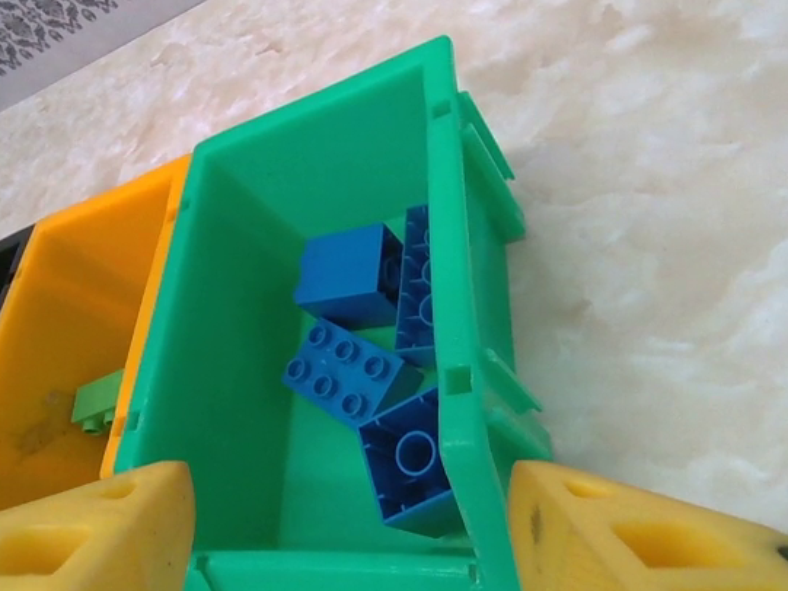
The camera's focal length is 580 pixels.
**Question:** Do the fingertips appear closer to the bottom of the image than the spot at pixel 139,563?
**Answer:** no

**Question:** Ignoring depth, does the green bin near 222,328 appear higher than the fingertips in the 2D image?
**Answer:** yes

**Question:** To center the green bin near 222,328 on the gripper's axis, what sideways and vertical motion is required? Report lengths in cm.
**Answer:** left 5.0; down 4.6

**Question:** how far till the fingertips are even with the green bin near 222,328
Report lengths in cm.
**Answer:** 12.6

